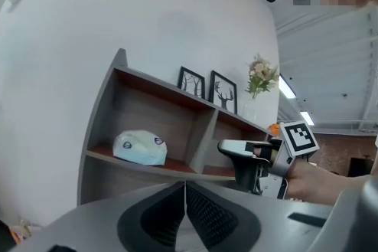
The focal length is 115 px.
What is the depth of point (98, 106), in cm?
22.9
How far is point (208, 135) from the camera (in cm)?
35.1
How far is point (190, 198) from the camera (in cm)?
9.4
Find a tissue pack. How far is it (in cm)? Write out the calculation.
Position in the image: (139, 148)
Edges: (114, 140), (166, 153)
Apparent span = √((166 − 114)² + (153 − 140)²) = 54 px
Actual span ≈ 13.8 cm
Distance = focal length × actual span ÷ apparent span = 115 × 13.8 ÷ 54 = 29.4 cm
